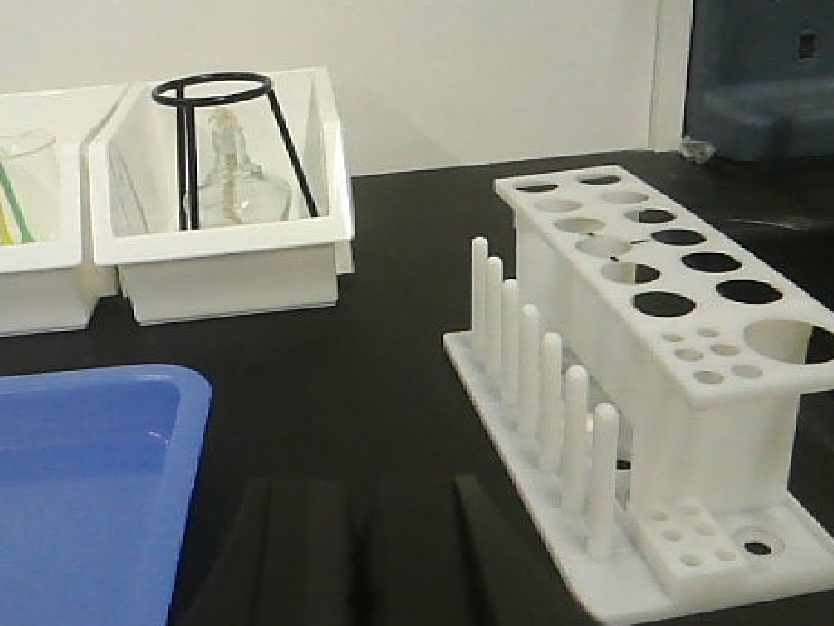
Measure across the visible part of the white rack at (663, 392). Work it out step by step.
Physical size ≈ 14.4 cm
Opposite edges: (552, 554), (756, 258)
Size in pixels = √((756 - 552)² + (554 - 258)²) = 359 px
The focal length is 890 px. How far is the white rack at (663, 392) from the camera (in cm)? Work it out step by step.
Distance = focal length · physical size / size in pixels = 890 · 14.4 / 359 = 35.7 cm
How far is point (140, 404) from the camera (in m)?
0.45
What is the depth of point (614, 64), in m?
0.80
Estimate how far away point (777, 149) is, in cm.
71.5
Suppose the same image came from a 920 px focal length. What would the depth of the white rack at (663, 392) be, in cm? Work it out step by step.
Distance = focal length · physical size / size in pixels = 920 · 14.4 / 359 = 36.9 cm
